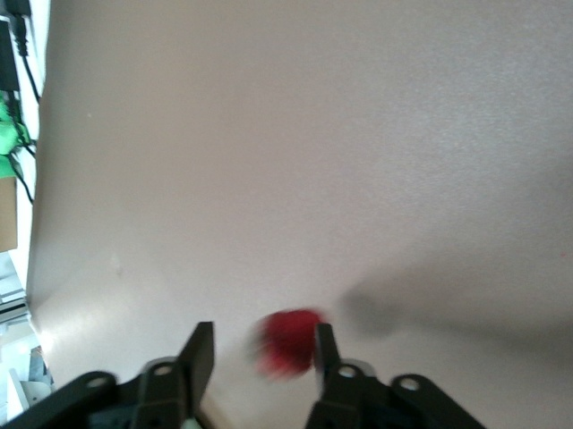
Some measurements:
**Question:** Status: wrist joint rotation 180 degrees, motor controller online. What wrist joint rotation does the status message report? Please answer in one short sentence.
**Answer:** The reported wrist joint rotation is 180 degrees.

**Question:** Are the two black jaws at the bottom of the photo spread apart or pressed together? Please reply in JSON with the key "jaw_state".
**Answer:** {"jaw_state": "spread apart"}

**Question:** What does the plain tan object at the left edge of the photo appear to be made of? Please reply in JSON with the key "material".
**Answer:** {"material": "cardboard"}

**Question:** How far is the blurred red strawberry @ x=286, y=343 displaced sideways from the gripper fingers (meters)?
**Answer:** Right: 0.010 meters.

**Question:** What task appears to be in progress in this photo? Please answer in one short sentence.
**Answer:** The gripper appears to be handling a small red object, either picking it up or releasing it.

